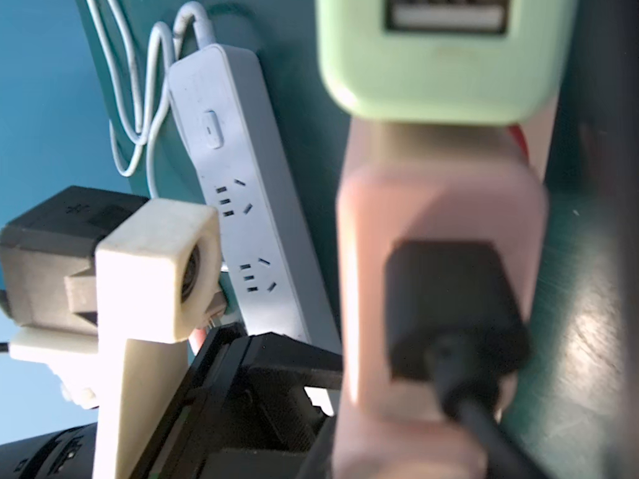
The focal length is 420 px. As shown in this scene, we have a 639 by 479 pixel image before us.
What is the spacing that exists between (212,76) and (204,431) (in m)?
0.151

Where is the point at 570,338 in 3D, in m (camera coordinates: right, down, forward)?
(0.083, 0.031, 0.126)

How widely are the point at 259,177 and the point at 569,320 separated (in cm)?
15.4

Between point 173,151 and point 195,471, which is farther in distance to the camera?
point 173,151

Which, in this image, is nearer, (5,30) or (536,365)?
(536,365)

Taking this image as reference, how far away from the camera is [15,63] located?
576 millimetres

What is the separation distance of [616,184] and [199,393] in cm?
15.6

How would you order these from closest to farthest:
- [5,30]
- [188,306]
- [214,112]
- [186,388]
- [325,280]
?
[188,306] → [186,388] → [214,112] → [325,280] → [5,30]

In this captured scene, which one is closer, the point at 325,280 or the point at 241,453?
the point at 241,453

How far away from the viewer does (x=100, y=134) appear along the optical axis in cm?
62.8

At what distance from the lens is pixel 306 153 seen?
8.68 inches

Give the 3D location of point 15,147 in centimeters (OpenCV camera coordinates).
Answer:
(-37.1, -11.1, 59.6)

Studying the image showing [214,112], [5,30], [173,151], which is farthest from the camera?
[5,30]

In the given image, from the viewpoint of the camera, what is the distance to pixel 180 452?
15.2 cm

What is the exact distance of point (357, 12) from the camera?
4.3 cm

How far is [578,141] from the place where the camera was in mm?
105

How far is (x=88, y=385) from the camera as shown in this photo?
0.496ft

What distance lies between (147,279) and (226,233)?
124 millimetres

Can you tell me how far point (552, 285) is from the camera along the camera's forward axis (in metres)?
0.126

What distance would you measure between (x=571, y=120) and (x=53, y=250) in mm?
142

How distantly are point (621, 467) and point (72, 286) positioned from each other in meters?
0.172

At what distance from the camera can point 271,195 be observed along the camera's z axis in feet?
0.729

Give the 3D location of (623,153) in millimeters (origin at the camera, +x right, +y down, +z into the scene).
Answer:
(81, -21, 96)
